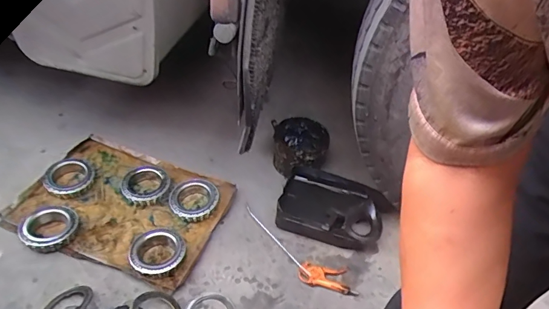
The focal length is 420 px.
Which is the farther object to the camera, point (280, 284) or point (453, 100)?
point (280, 284)

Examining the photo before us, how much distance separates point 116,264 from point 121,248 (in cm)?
4.7

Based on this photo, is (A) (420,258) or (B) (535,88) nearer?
(B) (535,88)

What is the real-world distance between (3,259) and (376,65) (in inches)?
39.60

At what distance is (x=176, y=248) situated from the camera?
1.073 meters

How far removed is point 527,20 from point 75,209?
119.0 cm

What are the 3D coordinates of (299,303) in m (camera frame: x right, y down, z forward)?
(0.062, 0.369, 1.038)

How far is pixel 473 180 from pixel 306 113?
1402mm

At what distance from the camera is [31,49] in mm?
984

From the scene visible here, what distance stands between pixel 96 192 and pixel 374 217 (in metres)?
0.809

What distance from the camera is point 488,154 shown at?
29.9 centimetres

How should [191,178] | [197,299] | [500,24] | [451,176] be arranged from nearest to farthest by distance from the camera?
1. [500,24]
2. [451,176]
3. [197,299]
4. [191,178]

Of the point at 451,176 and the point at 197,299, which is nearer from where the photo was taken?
the point at 451,176

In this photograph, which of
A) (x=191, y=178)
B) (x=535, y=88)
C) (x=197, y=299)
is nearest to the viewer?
(x=535, y=88)

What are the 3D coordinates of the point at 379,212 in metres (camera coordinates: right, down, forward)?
(0.304, 0.169, 1.211)

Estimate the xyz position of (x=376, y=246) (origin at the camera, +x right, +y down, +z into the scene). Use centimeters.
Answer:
(28.7, 25.8, 117.8)

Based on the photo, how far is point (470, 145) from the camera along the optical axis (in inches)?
11.50

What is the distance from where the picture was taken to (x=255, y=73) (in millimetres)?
980

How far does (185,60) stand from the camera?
114.1cm

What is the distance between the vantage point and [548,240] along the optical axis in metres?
0.476

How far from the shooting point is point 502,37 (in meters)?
0.234

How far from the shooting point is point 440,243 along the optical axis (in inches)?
12.69

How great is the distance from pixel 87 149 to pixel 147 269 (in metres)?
0.507
